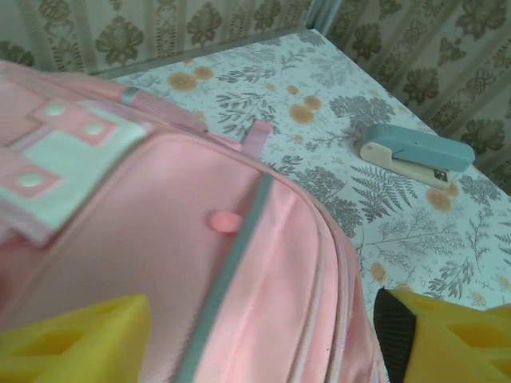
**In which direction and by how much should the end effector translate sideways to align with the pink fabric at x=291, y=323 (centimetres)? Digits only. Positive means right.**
1.7

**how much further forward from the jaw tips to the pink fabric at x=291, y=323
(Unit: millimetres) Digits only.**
57

